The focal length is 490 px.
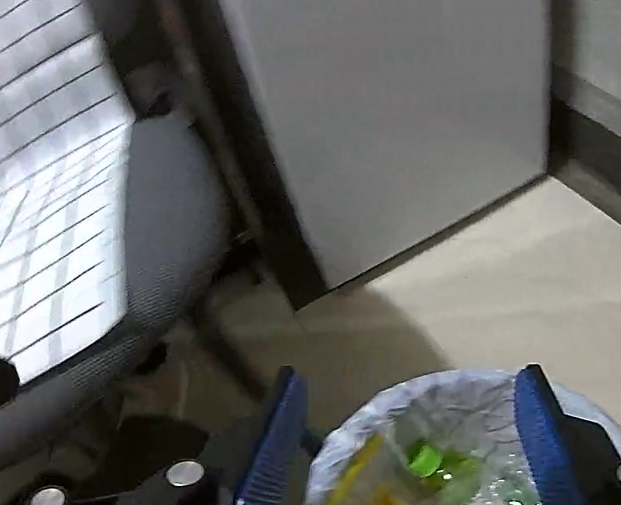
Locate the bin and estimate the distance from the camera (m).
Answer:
(354, 431), 0.384 m

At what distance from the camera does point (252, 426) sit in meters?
0.096

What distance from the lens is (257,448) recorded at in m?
0.089

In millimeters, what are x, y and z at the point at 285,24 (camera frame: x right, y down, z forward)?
(-39, -274, 548)

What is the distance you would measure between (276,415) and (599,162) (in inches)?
38.44

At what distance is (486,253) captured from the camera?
83.9 centimetres

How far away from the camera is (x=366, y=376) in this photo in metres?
0.738

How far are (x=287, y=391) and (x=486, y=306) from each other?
0.716m

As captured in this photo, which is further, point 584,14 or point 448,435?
point 584,14

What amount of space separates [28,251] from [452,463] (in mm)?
441

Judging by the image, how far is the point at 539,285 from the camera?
0.757m

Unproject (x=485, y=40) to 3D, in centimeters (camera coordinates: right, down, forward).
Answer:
(25.8, -33.2, 66.9)

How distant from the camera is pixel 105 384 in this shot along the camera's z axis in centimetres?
27.0

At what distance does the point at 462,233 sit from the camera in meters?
0.886

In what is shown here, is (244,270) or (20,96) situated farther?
(244,270)

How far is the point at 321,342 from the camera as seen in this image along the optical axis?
80.8cm

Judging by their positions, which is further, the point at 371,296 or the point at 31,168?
the point at 371,296

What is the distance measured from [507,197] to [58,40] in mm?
834
